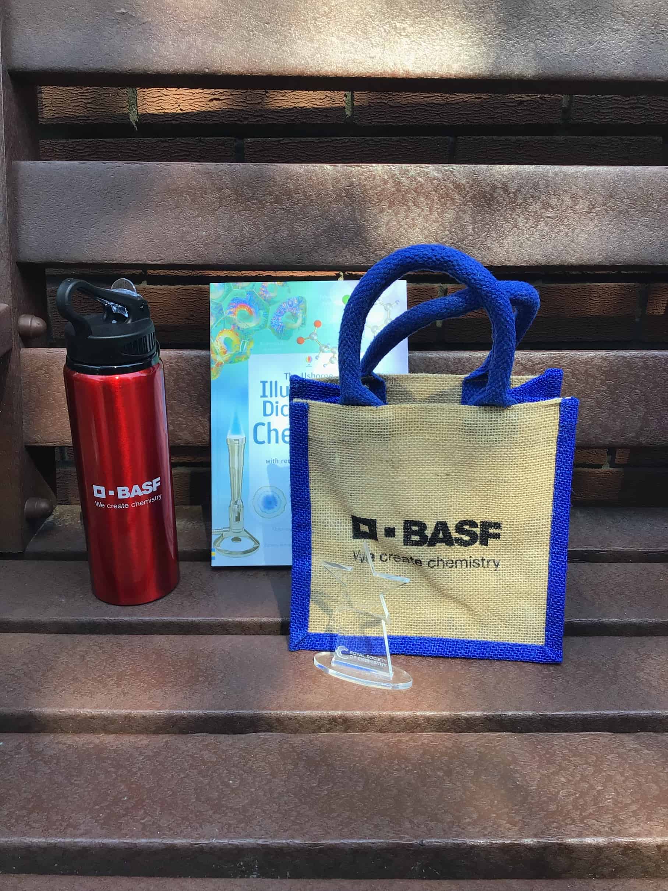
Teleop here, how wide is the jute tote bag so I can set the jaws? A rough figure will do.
8 inches
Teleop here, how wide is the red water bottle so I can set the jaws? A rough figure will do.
3 inches
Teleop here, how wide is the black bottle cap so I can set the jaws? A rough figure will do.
3 inches
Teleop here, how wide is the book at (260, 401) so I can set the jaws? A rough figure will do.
7 inches
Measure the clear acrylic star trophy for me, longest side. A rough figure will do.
4 inches
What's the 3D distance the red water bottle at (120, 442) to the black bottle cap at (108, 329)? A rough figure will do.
3 inches
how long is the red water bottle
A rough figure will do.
10 inches
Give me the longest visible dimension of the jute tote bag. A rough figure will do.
12 inches
